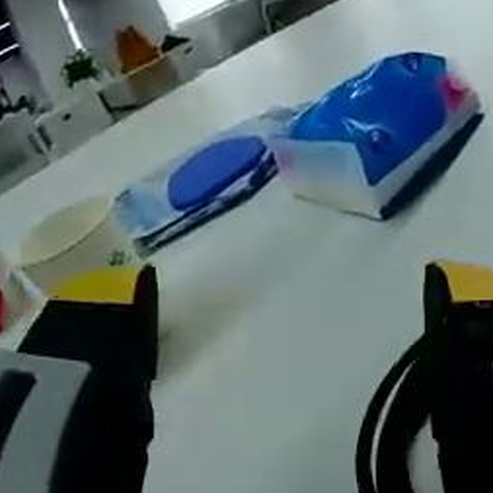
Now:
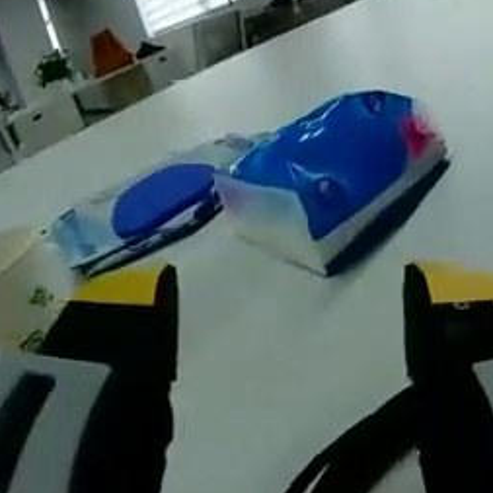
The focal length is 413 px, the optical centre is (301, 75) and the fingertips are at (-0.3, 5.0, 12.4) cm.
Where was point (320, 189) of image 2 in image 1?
[373, 139]
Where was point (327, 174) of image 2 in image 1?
[378, 125]
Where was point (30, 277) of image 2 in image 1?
[108, 242]
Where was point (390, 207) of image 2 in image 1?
[434, 156]
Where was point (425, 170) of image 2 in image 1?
[462, 122]
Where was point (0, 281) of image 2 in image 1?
[80, 247]
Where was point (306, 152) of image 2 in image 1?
[358, 108]
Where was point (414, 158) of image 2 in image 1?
[451, 112]
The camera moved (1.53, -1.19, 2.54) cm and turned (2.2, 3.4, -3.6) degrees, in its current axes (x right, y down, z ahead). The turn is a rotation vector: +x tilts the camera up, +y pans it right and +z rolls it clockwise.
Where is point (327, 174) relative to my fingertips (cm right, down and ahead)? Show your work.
In image 1: (378, 125)
Lens distortion: small
Corrected for the turn = (378, 125) rotated by (-2.2, -3.4, 3.6) degrees = (349, 145)
Shift in y = 145 − 174 = -29 px
Pixels from centre = 145 − 75 = 70 px
Depth = (focal length × move down − pixels from centre × move ahead) / shift = (413 × (-1.19) − 70 × 2.54) / (-29) = (-491.47 − 177.8) / (-29) = -669.27 / (-29) = 23.1 cm
Right of the camera ≈ 1.5 cm
Down from the camera ≈ 5.7 cm
From the fingertips = (right, down, depth) − fingertips = (1.5, 5.7, 23.1) − (-0.3, 5.0, 12.4) = (1.8, 0.7, 10.7) cm
Would closing now pinch that exact spot? no
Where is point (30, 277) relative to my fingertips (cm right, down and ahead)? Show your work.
In image 1: (108, 242)
Lens distortion: too large to triangulate
Depth ≈ 15.3 cm
Right of the camera ≈ -13.4 cm
Down from the camera ≈ 10.0 cm
From the fingertips = (right, down, depth) − fingertips = (-13.4, 10.0, 15.3) − (-0.3, 5.0, 12.4) = (-13.1, 5.0, 2.9) cm
Would closing now pinch that exact spot? no
